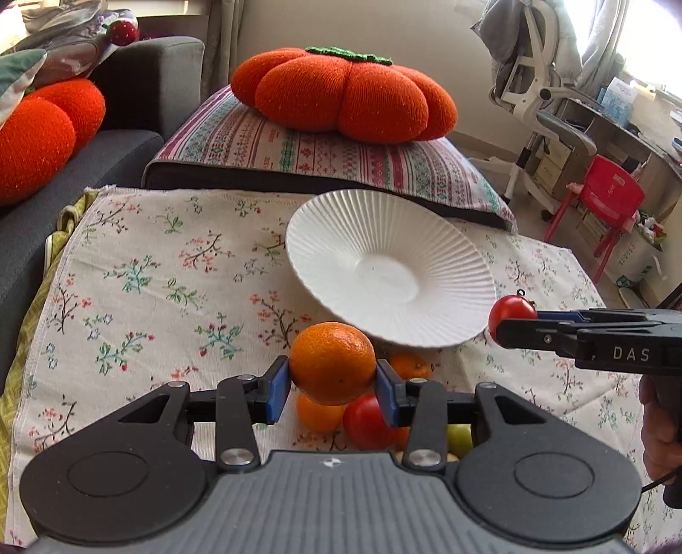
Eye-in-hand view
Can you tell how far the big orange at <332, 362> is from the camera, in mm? 133 millimetres.
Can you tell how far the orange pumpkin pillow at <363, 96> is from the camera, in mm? 340 millimetres.
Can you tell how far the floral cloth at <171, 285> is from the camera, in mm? 265 millimetres.
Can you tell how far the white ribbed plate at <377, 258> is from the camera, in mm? 339 millimetres.
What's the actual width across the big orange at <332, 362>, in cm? 3.8 centimetres.
